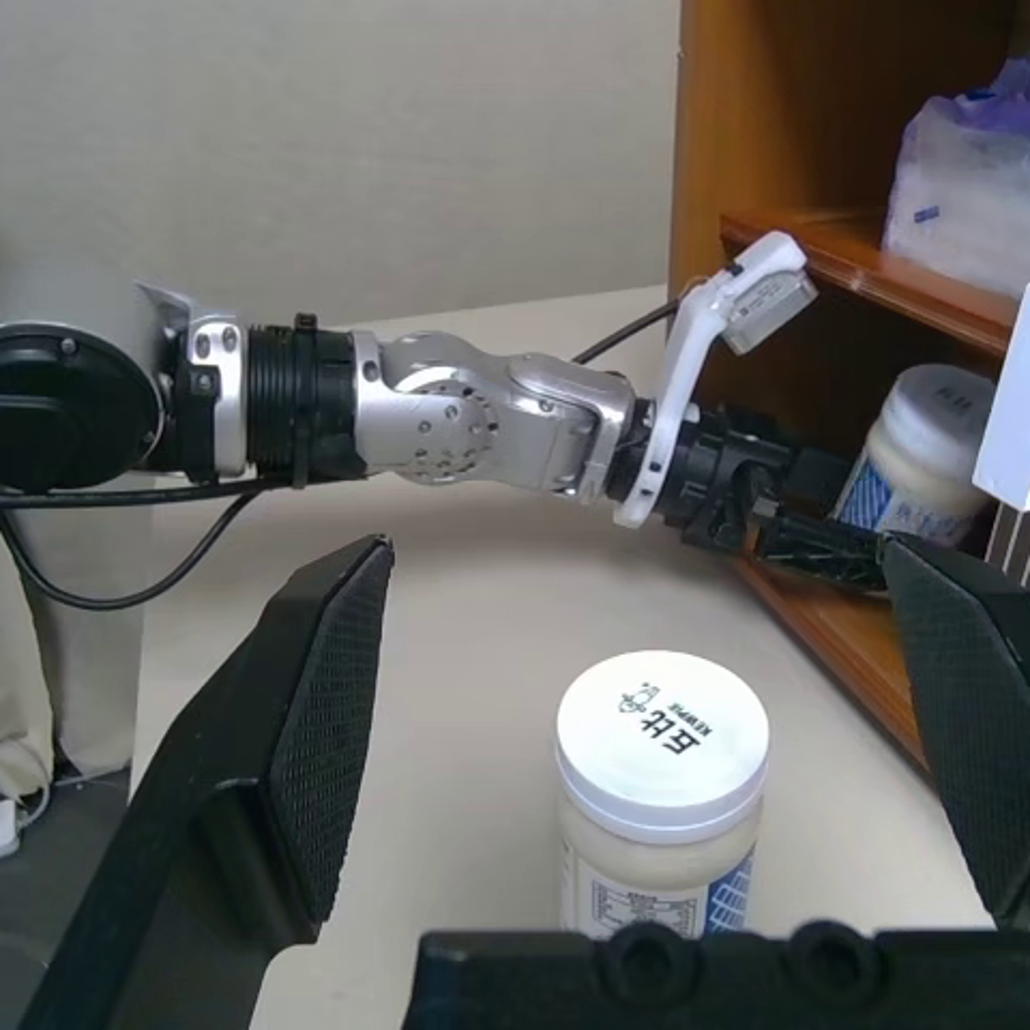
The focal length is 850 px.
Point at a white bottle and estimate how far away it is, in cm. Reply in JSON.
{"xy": [661, 739], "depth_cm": 20.5}
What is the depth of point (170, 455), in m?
0.29
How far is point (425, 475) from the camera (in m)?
0.34
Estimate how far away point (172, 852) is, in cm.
6.2
